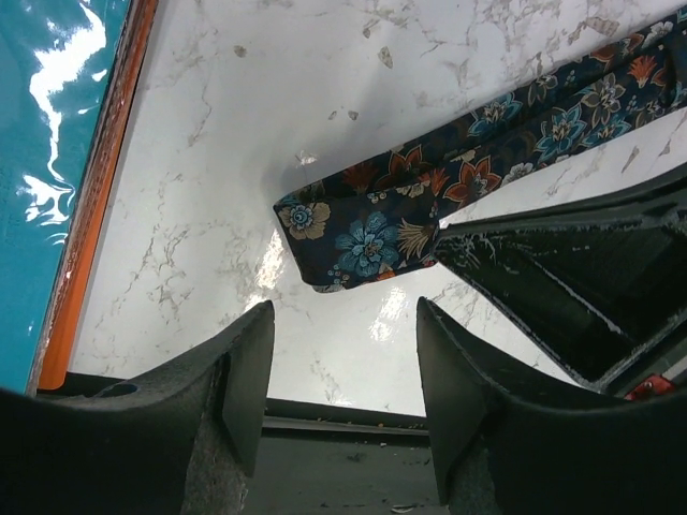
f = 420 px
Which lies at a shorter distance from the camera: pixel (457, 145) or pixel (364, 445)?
pixel (457, 145)
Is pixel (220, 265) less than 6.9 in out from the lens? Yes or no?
no
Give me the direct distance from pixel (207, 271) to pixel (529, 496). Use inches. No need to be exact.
8
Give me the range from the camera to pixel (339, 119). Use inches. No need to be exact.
9
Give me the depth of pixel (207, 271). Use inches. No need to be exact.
9
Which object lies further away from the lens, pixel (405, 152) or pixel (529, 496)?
pixel (405, 152)
